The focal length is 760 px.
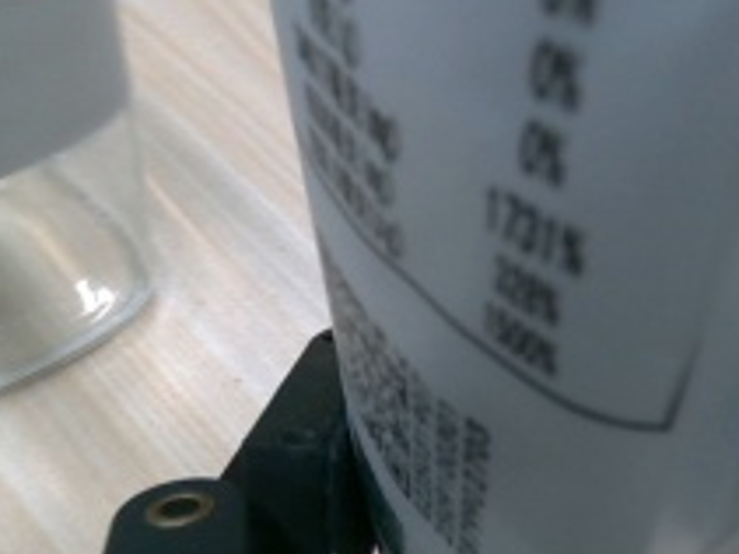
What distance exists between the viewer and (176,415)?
20.1 cm

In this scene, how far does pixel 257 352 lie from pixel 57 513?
0.201 ft

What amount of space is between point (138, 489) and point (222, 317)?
0.053 m

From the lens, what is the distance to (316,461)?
0.073m

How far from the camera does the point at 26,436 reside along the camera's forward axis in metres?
0.194

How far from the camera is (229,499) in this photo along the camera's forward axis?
0.071m

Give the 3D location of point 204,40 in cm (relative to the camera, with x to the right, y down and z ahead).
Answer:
(-5.8, -8.6, 29.7)

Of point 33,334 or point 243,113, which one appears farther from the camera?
point 243,113

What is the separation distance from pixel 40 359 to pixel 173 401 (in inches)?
1.33

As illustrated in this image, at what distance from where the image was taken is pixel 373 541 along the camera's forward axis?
84mm

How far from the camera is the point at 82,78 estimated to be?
0.152 m

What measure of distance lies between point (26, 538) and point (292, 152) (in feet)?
0.463

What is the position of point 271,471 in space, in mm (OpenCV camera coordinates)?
(-9, 19, 74)

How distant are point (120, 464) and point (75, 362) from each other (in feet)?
0.104

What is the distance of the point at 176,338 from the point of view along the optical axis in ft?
0.708

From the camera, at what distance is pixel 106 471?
0.624 ft

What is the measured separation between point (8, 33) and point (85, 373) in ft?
0.316

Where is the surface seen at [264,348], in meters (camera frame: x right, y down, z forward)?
(-0.028, 0.020, 0.217)

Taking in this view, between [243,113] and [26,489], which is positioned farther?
[243,113]

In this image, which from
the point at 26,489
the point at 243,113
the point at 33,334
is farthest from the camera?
the point at 243,113

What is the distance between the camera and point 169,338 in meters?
0.216

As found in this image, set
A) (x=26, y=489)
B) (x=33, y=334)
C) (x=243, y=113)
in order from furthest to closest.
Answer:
(x=243, y=113) → (x=33, y=334) → (x=26, y=489)
